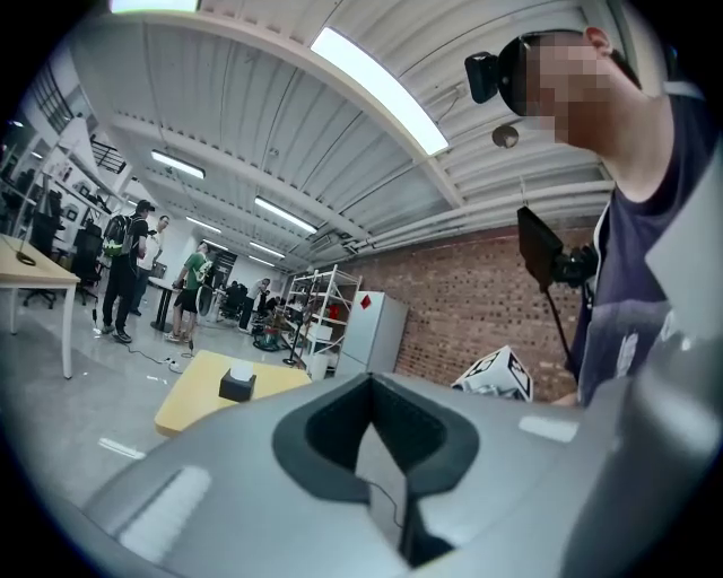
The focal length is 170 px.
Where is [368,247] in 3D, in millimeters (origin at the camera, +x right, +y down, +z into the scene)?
(47, -765, 3139)

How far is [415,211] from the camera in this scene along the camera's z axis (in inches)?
95.92

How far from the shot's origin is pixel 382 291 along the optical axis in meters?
2.832

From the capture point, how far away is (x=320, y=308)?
3340 mm

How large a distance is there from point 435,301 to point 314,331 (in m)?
2.032

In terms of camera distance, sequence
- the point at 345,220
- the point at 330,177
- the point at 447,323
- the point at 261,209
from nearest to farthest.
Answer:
the point at 447,323
the point at 330,177
the point at 345,220
the point at 261,209

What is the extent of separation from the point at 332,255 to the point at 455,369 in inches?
146.36

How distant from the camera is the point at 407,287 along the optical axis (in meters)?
2.456

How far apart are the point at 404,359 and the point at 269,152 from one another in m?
3.326

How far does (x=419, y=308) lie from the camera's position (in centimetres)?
217.6

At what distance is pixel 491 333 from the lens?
141.7cm

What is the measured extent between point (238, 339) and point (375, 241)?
3514 mm

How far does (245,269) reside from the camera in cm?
556.3

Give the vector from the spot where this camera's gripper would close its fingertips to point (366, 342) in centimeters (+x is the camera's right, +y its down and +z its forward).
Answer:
(-0.5, 55.9, 175.4)

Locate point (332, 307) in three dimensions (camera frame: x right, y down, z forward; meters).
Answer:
(-0.625, 0.358, 3.111)

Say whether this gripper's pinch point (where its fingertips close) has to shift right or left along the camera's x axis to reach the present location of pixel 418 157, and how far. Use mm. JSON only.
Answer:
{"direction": "right", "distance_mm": 481}

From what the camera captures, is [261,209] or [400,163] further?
[261,209]

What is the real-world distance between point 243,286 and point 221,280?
3.769 ft

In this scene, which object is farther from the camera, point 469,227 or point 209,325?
point 209,325

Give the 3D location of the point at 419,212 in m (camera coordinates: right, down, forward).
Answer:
(0.823, -1.172, 2.440)

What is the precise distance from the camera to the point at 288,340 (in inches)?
154.82

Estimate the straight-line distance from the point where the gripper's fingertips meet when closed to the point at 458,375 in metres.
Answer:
1.899

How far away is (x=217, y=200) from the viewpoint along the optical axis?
3031 mm

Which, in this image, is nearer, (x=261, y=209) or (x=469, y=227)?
(x=469, y=227)

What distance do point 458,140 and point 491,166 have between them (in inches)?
18.62

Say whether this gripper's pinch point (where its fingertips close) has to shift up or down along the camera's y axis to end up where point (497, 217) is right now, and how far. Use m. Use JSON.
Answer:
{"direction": "up", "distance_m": 0.834}

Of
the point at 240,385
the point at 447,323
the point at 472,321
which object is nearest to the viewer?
the point at 240,385
